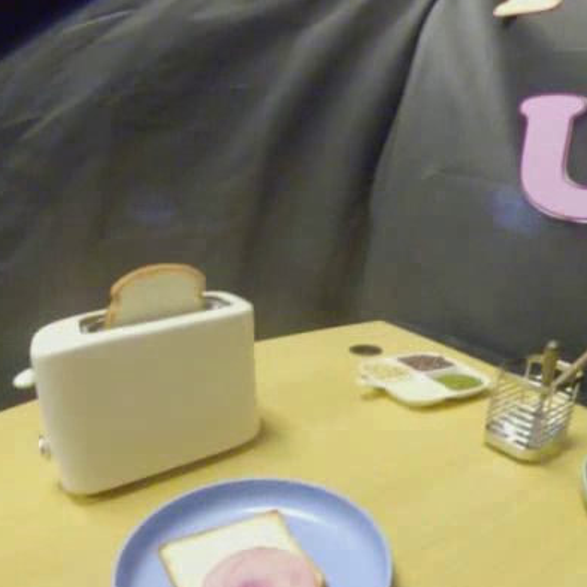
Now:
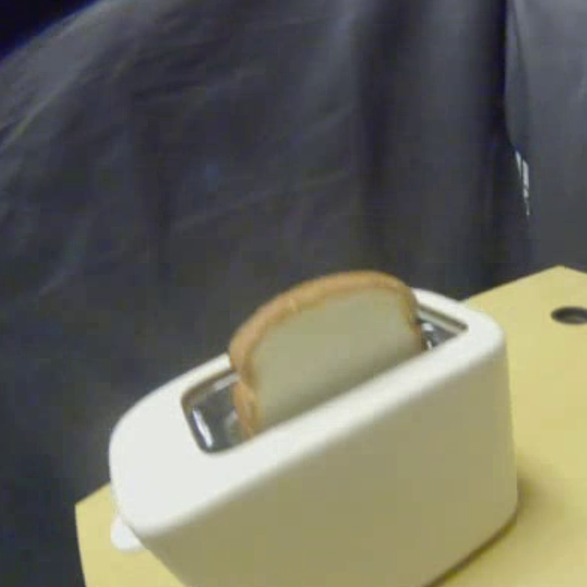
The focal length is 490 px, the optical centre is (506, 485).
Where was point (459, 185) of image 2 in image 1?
[319, 248]
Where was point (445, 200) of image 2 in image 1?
[306, 258]
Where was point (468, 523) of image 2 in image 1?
[214, 429]
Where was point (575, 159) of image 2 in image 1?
[410, 233]
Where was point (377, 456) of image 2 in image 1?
[164, 356]
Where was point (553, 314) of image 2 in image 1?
[351, 348]
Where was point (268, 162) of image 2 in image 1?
[188, 207]
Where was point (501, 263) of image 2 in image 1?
[341, 315]
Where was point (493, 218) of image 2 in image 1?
[339, 285]
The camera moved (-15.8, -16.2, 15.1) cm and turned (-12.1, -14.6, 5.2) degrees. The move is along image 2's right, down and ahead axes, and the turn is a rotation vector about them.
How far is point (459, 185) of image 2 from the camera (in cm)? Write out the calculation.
In image 1: (319, 248)
Lens distortion: too large to triangulate
Depth by eye ≈ 65.1 cm
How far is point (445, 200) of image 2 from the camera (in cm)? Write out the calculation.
In image 1: (306, 258)
Lens distortion: too large to triangulate
Depth by eye ≈ 65.9 cm
